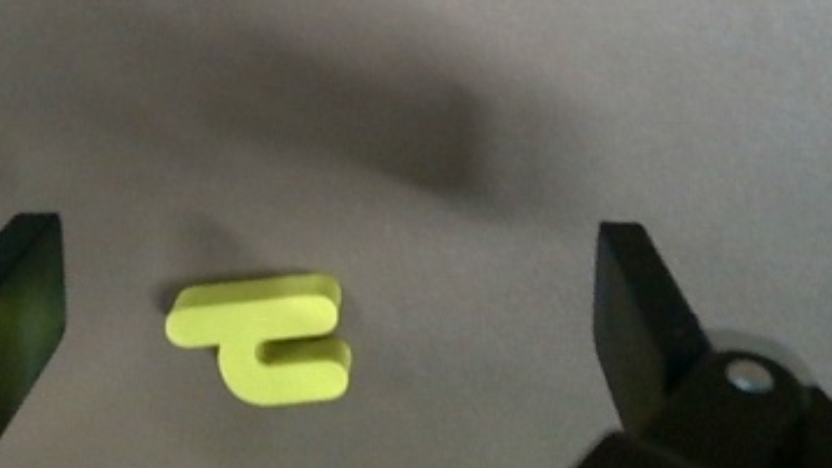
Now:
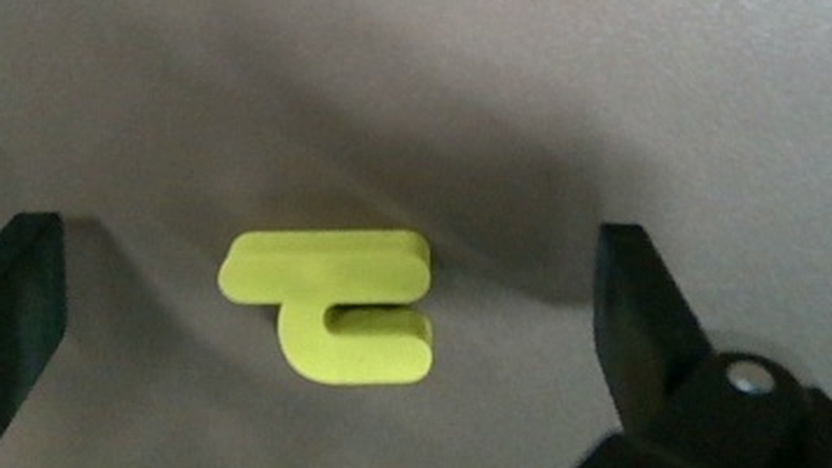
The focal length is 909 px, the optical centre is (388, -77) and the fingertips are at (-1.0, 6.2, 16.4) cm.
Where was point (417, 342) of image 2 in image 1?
[336, 367]
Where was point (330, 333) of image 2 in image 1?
[262, 364]
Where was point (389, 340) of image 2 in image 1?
[313, 366]
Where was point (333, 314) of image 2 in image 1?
[264, 348]
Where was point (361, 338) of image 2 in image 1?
[289, 366]
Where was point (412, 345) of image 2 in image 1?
[333, 368]
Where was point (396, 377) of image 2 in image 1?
[320, 395]
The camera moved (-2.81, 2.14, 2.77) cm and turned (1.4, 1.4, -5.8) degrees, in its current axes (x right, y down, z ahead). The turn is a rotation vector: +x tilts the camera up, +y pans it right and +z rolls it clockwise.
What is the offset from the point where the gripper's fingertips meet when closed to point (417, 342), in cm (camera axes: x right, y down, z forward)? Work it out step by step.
In image 1: (336, 367)
Lens distortion: small
With the camera's turn undone = (336, 367) rotated by (-1.4, -1.4, 5.8) degrees = (267, 387)
Disparity in x = 267 - 417 = -150 px
Pixels from centre = 267 - 388 = -121 px
Depth = (focal length · move right - pixels from centre · move ahead) / disparity = (909 · (-2.81) - (-121) · 2.77) / (-150) = (-2554.29 - (-335.17)) / (-150) = -2219.12 / (-150) = 14.8 cm
Right of the camera = (x - centre x) · depth / focal length = (417 - 388) · 14.8 / 909 = 0.5 cm
Down from the camera = (y - centre y) · depth / focal length = (342 - (-77)) · 14.8 / 909 = 6.8 cm
Offset = (right, down, depth) - fingertips = (0.5, 6.8, 14.8) - (-1.0, 6.2, 16.4) = (1.5, 0.6, -1.6) cm
Between the fingers? yes
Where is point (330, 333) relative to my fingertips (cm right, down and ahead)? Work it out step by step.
In image 1: (262, 364)
Lens distortion: small
With the camera's turn undone = (262, 364) rotated by (-1.4, -1.4, 5.8) degrees = (192, 377)
Disparity in x = 192 - 330 = -138 px
Pixels from centre = 192 - 388 = -196 px
Depth = (focal length · move right - pixels from centre · move ahead) / disparity = (909 · (-2.81) - (-196) · 2.77) / (-138) = (-2554.29 - (-542.92)) / (-138) = -2011.37 / (-138) = 14.6 cm
Right of the camera = (x - centre x) · depth / focal length = (330 - 388) · 14.6 / 909 = -0.9 cm
Down from the camera = (y - centre y) · depth / focal length = (333 - (-77)) · 14.6 / 909 = 6.6 cm
Offset = (right, down, depth) - fingertips = (-0.9, 6.6, 14.6) - (-1.0, 6.2, 16.4) = (0.1, 0.4, -1.8) cm
Between the fingers? yes
